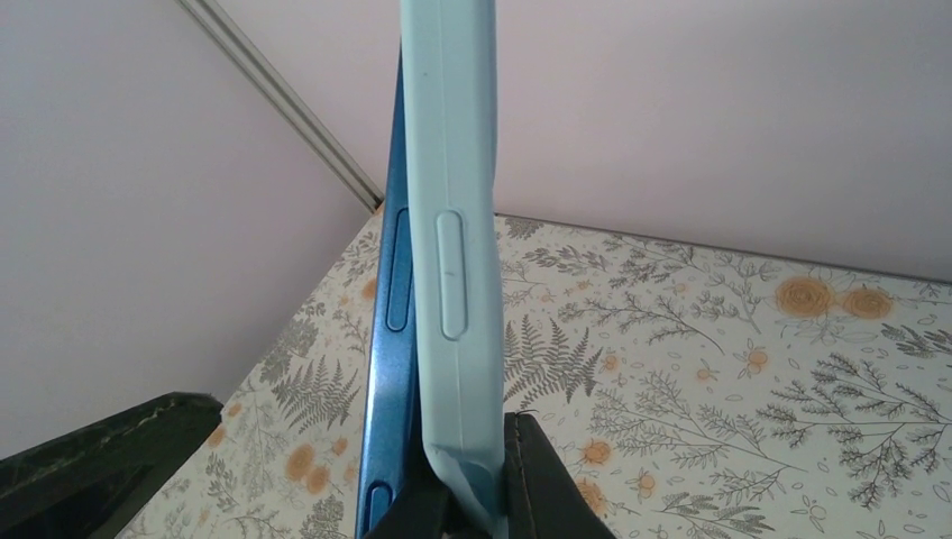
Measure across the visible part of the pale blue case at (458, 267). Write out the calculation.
Actual size ≈ 1.2 cm
Edge pixels: (413, 269), (499, 267)
Apparent size = √((499 − 413)² + (269 − 267)²) = 86 px
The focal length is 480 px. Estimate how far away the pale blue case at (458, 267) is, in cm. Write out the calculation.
Distance = focal length × actual size ÷ apparent size = 480 × 1.2 ÷ 86 = 6.7 cm
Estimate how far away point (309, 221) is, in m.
0.769
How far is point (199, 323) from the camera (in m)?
0.680
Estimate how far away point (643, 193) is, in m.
0.461
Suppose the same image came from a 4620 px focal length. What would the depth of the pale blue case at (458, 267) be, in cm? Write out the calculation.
Distance = focal length × actual size ÷ apparent size = 4620 × 1.2 ÷ 86 = 64.5 cm
